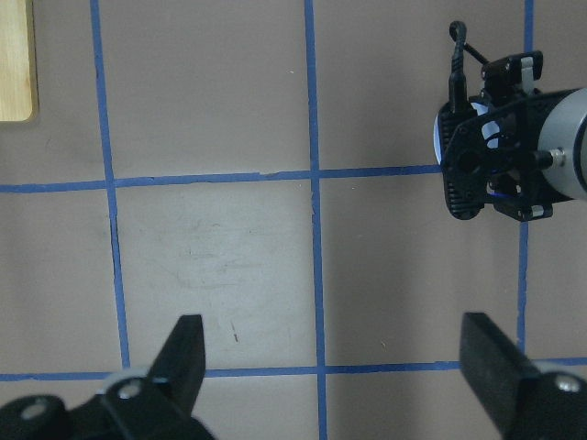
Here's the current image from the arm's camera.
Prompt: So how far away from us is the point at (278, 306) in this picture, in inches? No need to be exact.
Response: 20 in

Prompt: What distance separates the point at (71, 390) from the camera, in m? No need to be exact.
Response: 0.54 m

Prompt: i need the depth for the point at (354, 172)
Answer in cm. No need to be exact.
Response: 49 cm

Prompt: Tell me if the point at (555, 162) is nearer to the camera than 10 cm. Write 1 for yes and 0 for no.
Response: 0

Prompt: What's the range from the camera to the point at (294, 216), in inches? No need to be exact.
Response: 20 in

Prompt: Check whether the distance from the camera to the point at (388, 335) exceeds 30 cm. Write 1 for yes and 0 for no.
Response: 1

